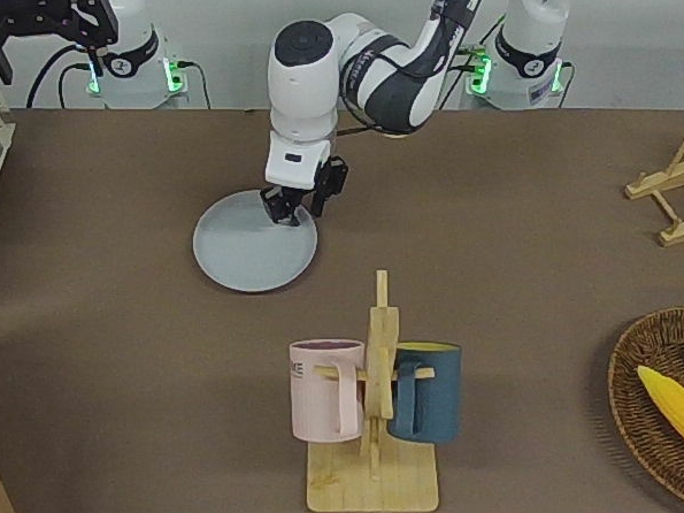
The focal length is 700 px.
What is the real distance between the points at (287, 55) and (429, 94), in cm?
18.0
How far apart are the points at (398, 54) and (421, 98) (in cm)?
6.1
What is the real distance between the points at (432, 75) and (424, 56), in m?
0.026
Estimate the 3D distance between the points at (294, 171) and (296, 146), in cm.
3.5
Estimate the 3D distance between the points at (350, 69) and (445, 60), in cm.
11.8
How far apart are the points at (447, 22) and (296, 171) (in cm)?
26.2
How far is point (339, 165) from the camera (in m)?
1.055
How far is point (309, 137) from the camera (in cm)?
90.2
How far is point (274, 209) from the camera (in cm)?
103.3
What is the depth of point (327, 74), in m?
0.832
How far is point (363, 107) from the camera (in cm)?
88.4
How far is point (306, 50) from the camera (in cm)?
81.6
